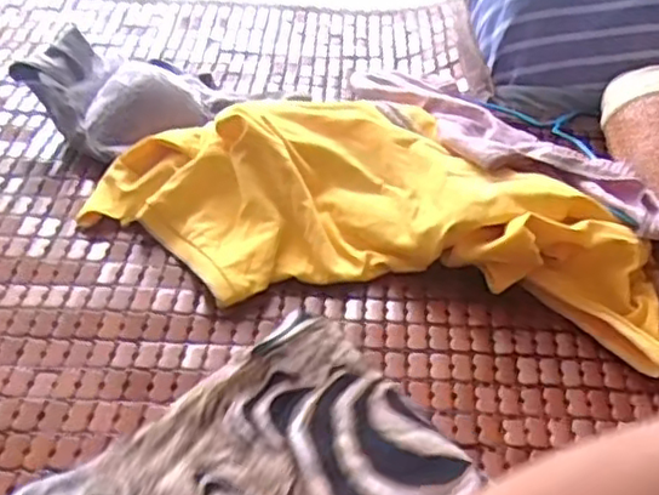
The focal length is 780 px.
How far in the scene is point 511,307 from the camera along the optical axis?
66.6cm

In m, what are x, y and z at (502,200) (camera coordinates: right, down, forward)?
(0.150, -0.041, 0.671)

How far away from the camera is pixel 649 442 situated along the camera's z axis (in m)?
0.290

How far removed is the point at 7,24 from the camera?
3.369ft

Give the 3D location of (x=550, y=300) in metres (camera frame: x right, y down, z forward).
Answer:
(0.192, 0.046, 0.670)

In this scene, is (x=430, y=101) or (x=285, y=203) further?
(x=430, y=101)

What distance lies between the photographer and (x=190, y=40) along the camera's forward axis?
1018 millimetres

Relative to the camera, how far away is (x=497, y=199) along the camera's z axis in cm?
67.1

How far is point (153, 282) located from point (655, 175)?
1.546 ft

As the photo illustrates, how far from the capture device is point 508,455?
0.561 meters

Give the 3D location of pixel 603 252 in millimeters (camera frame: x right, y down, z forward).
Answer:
(236, 5, 660)

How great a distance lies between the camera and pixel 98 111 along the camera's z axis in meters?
0.787

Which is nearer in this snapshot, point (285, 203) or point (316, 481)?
point (316, 481)

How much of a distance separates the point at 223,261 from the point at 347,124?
0.189 m

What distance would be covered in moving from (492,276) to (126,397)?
0.314 meters

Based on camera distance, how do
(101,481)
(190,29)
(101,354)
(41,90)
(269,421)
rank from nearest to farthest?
1. (101,481)
2. (269,421)
3. (101,354)
4. (41,90)
5. (190,29)

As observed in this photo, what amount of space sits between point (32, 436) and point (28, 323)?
111mm

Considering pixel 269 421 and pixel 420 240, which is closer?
pixel 269 421

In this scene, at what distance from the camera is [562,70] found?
0.876 m

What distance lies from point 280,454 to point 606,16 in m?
0.625

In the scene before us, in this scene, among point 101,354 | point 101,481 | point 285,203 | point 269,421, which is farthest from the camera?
point 285,203

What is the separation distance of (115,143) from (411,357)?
36.6cm

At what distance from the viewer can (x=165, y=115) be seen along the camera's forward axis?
0.800 m
